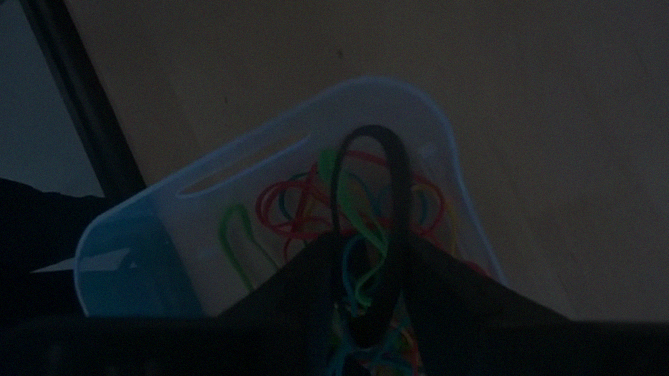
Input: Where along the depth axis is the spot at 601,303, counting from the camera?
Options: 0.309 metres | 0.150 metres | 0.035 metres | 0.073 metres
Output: 0.150 metres
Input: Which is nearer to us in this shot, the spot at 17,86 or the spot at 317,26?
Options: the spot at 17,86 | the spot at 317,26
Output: the spot at 317,26
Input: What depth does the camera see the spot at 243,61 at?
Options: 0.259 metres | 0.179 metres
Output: 0.179 metres
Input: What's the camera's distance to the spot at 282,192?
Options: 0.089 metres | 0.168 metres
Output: 0.168 metres
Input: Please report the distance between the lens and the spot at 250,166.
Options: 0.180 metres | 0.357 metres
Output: 0.180 metres
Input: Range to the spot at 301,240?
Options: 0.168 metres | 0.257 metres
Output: 0.168 metres
